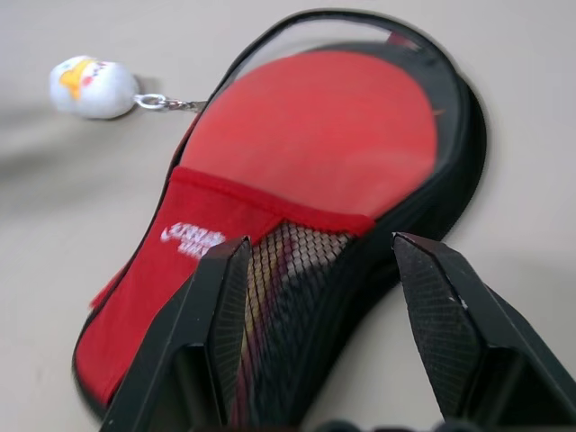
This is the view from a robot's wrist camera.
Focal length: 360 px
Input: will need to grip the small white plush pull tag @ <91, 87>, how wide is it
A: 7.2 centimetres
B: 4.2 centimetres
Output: B
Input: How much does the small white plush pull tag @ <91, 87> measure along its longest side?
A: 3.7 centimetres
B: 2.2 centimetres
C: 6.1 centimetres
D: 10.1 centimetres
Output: C
